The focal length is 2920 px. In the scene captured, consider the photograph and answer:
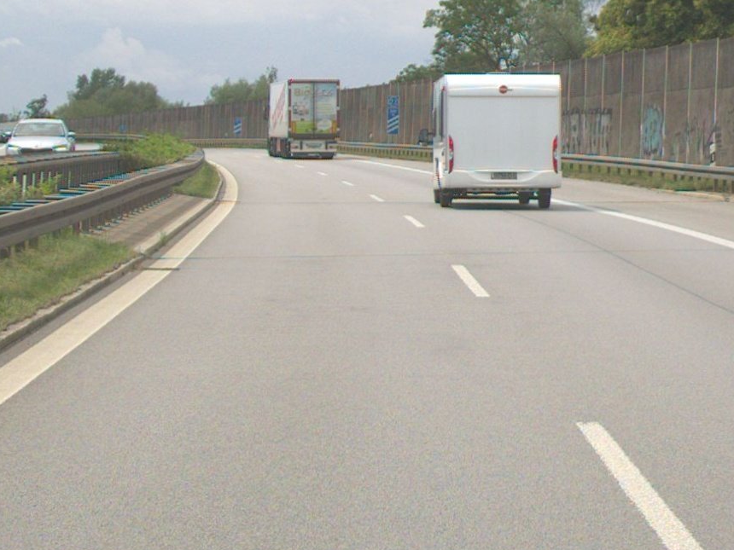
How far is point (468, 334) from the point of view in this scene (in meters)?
22.6

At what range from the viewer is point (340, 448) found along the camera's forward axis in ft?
47.1

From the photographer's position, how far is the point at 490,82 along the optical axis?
55.8 m

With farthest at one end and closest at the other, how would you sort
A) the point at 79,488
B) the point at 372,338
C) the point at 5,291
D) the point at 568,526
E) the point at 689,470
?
1. the point at 5,291
2. the point at 372,338
3. the point at 689,470
4. the point at 79,488
5. the point at 568,526

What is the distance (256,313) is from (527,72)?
31.5 metres

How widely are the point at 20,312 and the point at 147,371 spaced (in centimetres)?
344

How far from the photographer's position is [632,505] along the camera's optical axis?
12310 millimetres

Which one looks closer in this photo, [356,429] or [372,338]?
[356,429]

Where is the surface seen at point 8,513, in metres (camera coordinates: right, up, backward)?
(-1.44, -0.95, -11.79)

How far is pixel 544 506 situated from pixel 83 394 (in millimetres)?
5369

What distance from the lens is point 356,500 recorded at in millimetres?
12370

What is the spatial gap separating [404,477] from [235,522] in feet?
5.81

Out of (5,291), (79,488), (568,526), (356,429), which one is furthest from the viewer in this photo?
(5,291)

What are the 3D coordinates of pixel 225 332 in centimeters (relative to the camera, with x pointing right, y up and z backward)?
(-108, -44, -2242)

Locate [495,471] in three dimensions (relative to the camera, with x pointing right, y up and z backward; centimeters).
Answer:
(59, -90, -1350)

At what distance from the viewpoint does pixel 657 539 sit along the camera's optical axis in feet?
37.0

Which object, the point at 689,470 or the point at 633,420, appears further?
the point at 633,420

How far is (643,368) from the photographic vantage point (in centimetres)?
1925

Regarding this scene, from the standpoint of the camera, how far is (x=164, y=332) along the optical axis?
73.3 ft

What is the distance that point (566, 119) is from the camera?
55.8m

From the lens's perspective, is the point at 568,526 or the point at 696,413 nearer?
the point at 568,526

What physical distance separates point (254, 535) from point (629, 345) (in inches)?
411

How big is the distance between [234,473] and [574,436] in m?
2.48
